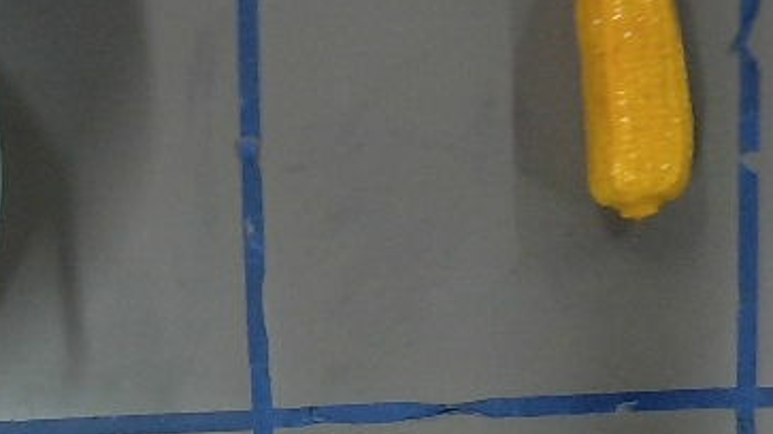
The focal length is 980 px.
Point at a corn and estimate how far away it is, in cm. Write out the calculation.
Pixel: (635, 84)
Endpoints: (582, 64), (682, 56)
Size in pixels = sqrt((682 - 582)^2 + (64 - 56)^2) = 100 px
Actual size ≈ 4.2 cm
Distance from the camera = focal length * actual size / size in pixels = 980 * 4.2 / 100 = 41.2 cm
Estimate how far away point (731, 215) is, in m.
0.47
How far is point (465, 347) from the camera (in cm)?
47.6
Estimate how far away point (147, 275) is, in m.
0.47
